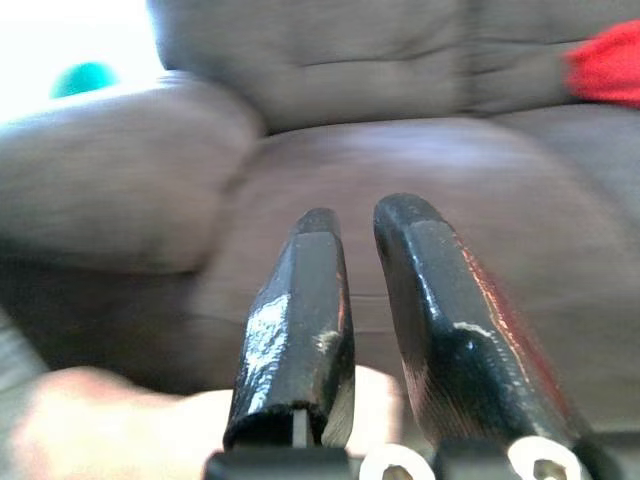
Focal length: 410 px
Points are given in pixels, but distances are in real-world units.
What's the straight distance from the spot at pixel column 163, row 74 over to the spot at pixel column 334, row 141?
0.405 m
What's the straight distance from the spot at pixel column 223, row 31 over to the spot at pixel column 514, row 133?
0.597 m
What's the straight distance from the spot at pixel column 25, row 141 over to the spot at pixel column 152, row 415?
0.301 m
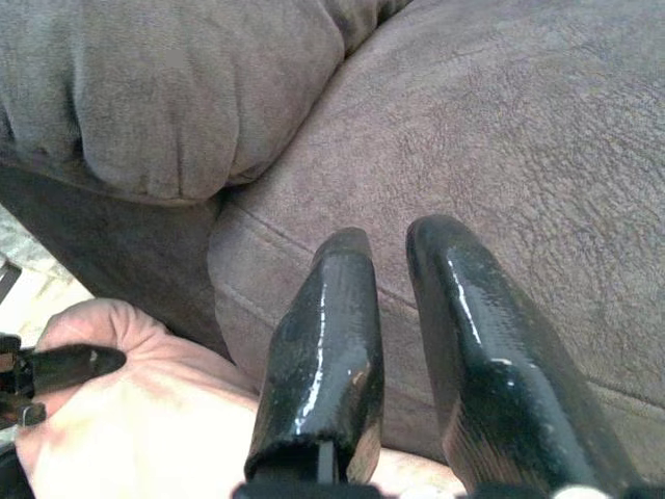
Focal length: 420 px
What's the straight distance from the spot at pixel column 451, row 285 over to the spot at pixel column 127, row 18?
0.139 m
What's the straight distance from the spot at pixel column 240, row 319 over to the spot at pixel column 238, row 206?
0.057 m
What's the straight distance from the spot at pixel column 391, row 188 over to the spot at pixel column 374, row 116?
0.042 m
